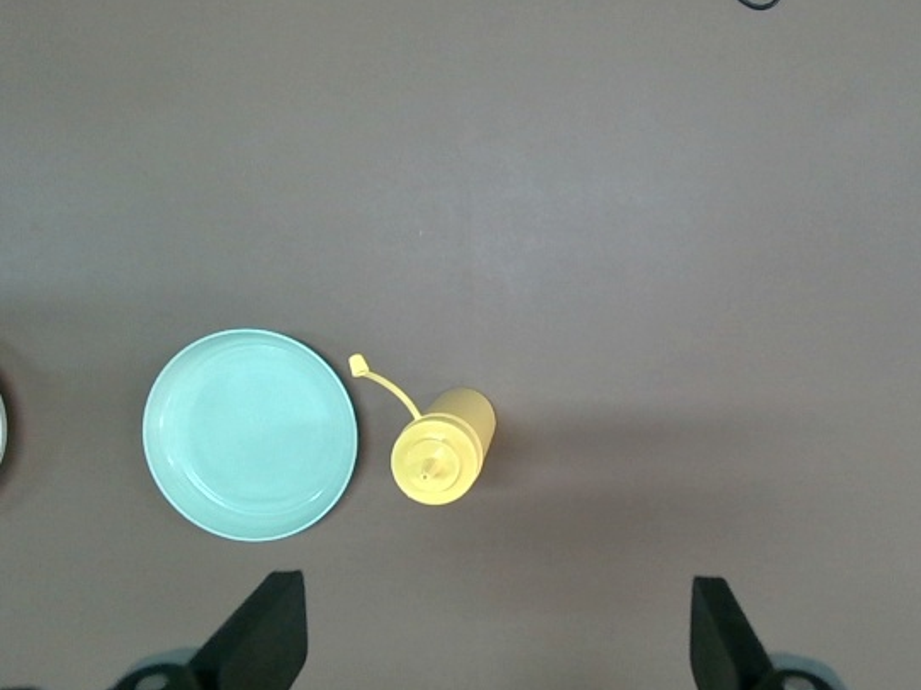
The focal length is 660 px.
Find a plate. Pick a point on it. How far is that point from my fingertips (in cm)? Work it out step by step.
Where the fingertips would meet: pixel (504, 592), depth: about 16.4 cm
Plate: pixel (250, 430), depth: about 61.8 cm
Ahead = object depth - fingertip depth = 61.8 - 16.4 = 45.4 cm
Right of the fingertips: about -27.0 cm
Down from the fingertips: about 1.4 cm
Distance = sqrt(ahead^2 + right^2 + down^2) = sqrt(45.4^2 + (-27.0)^2 + 1.4^2) = 52.8 cm
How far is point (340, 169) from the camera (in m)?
0.607
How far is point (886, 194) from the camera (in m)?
0.609
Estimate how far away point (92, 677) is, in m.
0.647
